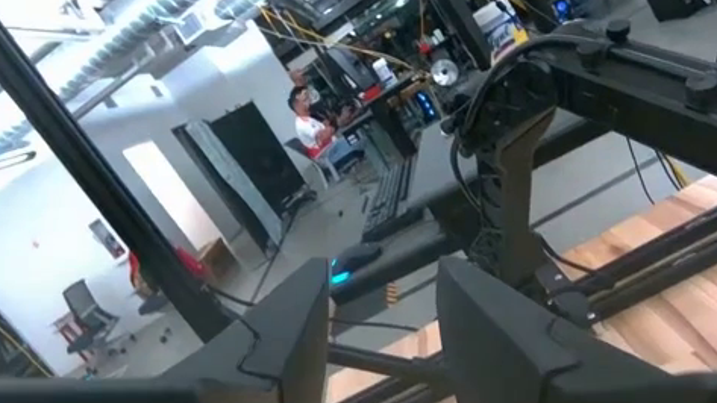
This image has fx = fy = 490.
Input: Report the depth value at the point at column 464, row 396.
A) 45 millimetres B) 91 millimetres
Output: B
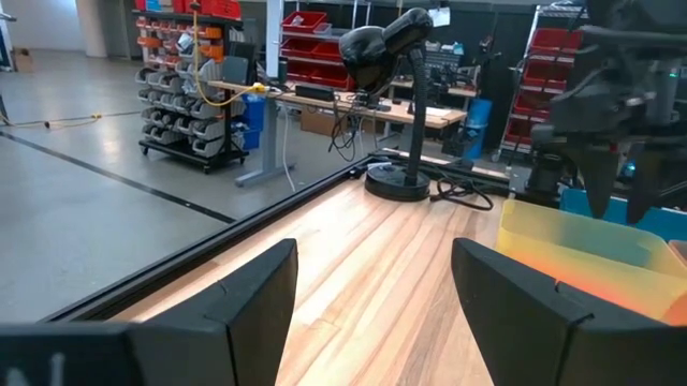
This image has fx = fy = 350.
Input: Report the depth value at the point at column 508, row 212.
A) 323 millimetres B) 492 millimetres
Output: B
